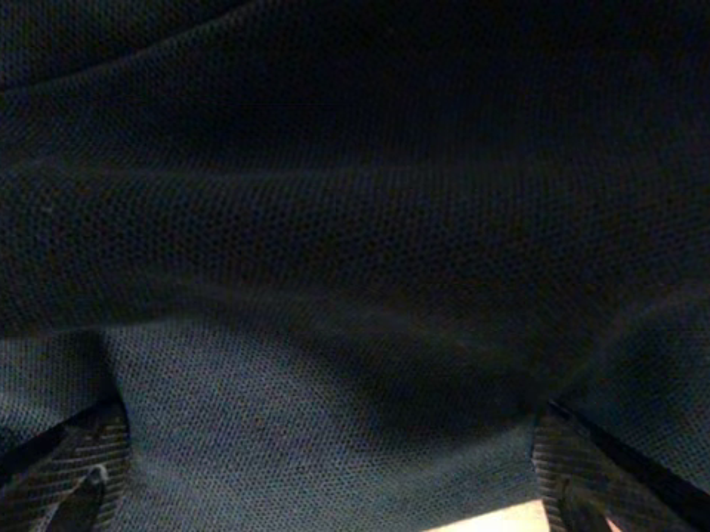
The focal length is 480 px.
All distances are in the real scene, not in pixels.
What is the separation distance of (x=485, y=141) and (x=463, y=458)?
6.4 centimetres

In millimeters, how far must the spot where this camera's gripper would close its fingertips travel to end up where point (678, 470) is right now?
69

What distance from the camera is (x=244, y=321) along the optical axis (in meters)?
0.084

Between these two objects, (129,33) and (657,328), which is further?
(657,328)

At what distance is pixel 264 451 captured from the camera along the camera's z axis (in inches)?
3.63

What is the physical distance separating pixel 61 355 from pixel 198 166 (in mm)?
43

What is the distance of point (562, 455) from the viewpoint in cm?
9.1

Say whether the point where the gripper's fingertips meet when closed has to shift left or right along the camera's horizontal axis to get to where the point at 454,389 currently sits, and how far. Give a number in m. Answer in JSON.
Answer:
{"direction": "right", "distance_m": 0.024}

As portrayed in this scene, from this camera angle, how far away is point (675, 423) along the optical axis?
0.096m

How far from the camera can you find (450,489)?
0.339 feet

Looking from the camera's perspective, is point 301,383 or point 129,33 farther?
point 301,383

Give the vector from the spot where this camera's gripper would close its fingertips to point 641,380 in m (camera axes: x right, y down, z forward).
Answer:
(0.060, -0.012, 0.001)

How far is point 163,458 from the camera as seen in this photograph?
0.092 m

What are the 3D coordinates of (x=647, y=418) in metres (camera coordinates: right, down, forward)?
(0.058, 0.030, 0.098)

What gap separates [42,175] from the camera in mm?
71

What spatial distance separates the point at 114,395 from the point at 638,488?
3.49 inches

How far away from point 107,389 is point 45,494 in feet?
0.072

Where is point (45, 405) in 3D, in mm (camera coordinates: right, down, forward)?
(-58, 26, 86)

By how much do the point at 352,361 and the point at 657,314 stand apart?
0.055 meters

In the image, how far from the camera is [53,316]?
0.239ft

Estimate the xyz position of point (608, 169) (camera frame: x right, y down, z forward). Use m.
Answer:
(0.040, -0.015, 0.077)

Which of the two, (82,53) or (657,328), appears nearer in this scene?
(82,53)

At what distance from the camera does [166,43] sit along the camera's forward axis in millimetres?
69

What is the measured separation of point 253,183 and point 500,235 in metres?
0.038
